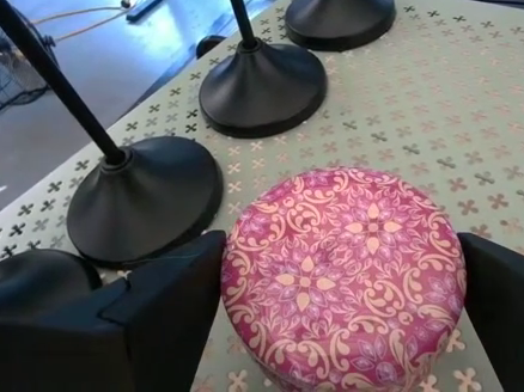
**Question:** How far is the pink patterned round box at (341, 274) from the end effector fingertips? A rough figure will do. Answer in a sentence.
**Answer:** The gap from the gripper tips to the pink patterned round box is around 2 cm.

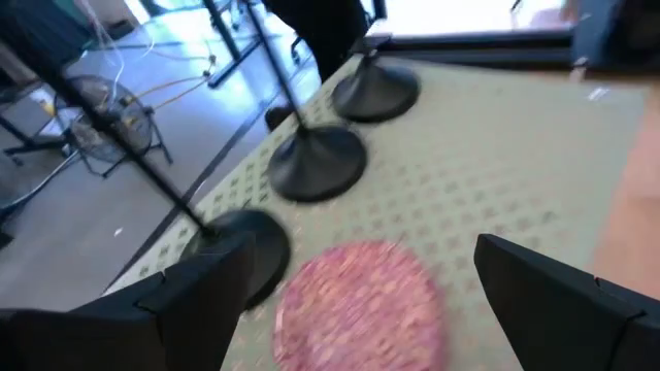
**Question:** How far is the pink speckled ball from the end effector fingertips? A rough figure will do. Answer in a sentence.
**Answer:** The gap from the gripper tips to the pink speckled ball is around 2 cm.

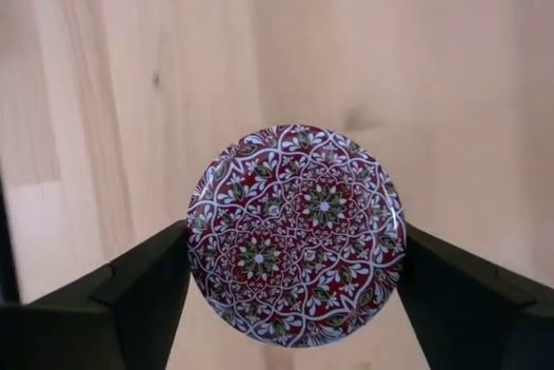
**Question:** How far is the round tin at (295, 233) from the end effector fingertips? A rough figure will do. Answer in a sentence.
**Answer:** The gap from the gripper tips to the round tin at (295, 233) is around 2 cm.

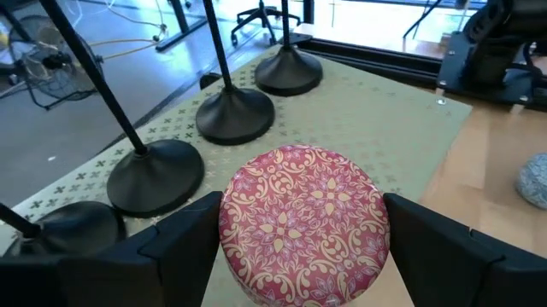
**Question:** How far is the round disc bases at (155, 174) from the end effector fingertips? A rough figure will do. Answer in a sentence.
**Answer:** The gap from the gripper tips to the round disc bases at (155, 174) is around 11 cm.

